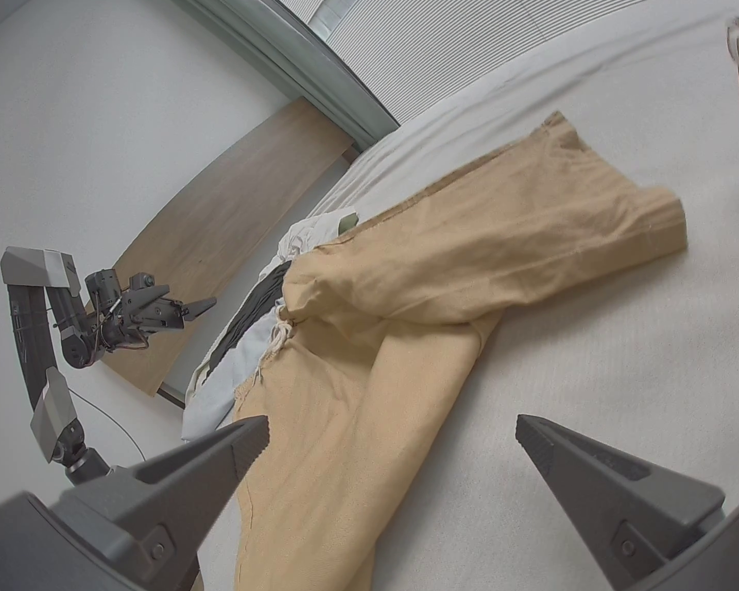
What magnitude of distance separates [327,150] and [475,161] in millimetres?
1182

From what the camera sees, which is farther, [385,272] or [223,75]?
[223,75]

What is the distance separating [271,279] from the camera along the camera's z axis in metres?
0.595

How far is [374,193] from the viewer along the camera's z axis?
0.569 meters

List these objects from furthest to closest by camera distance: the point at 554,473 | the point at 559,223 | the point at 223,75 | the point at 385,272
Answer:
the point at 223,75
the point at 385,272
the point at 559,223
the point at 554,473

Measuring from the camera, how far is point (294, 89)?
3.753 ft

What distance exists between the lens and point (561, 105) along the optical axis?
0.227 meters

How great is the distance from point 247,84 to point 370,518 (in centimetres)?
167.3

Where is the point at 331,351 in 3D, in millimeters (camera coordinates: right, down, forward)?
(-39, 58, 272)

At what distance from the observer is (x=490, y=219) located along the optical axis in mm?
204

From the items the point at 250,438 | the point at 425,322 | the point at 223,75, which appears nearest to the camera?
the point at 250,438

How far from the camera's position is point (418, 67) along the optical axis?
93.7 centimetres

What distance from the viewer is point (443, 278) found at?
146 millimetres

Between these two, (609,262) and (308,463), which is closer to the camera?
(609,262)

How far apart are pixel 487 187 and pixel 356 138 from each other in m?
1.300

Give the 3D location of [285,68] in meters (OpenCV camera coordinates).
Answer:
(-0.437, -1.112, 1.030)

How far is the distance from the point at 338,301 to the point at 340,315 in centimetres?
1.3

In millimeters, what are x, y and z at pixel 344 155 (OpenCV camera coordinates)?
(-145, -748, 1325)

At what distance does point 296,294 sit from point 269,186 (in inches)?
38.18

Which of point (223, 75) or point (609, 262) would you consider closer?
point (609, 262)

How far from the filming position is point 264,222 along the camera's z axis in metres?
1.064

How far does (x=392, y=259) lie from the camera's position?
0.572 feet

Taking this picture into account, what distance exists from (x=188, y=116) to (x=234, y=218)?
0.570 meters
